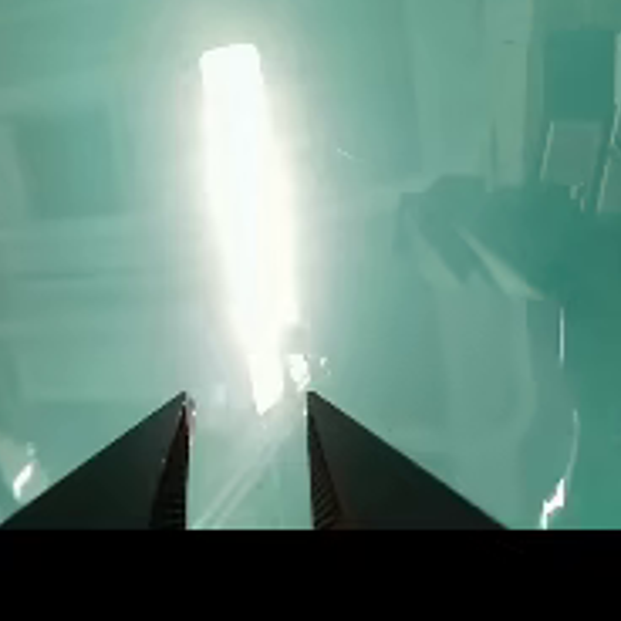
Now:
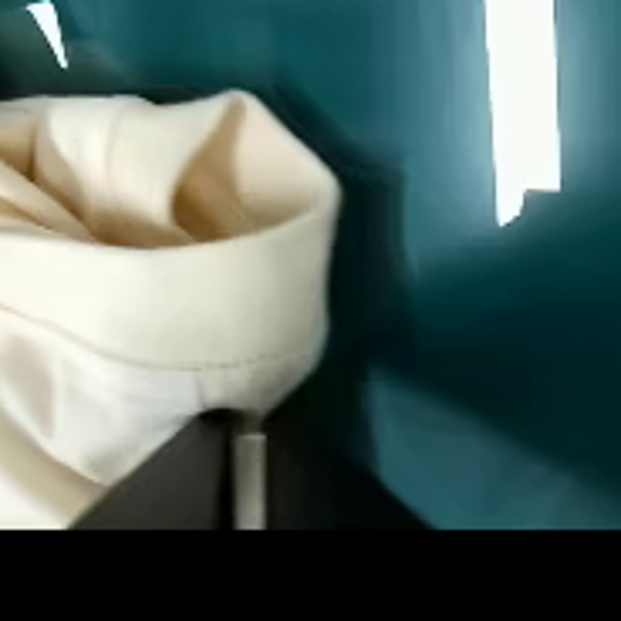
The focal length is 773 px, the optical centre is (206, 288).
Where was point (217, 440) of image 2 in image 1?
on the gripper
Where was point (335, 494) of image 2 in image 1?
on the gripper
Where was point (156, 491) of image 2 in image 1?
on the gripper
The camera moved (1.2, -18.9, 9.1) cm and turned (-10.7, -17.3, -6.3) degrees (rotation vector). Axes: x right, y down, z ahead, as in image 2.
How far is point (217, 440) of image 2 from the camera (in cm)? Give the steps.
Same point in image 1: it moves with the camera, so can't triangulate
Depth ≈ 13.8 cm
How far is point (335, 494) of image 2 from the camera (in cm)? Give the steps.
Same point in image 1: it moves with the camera, so can't triangulate
Depth ≈ 11.4 cm
